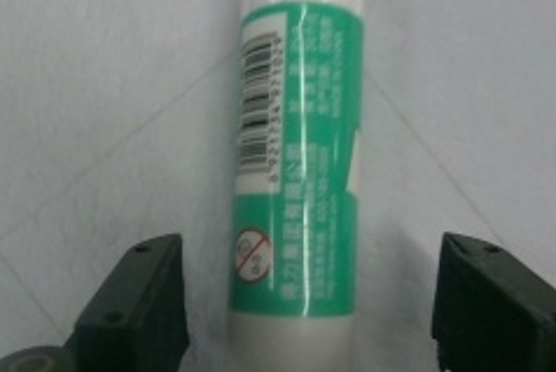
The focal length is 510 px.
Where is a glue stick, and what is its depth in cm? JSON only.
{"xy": [295, 204], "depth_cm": 9.1}
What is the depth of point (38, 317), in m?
0.119
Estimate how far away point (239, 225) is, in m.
0.096
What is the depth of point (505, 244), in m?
0.117
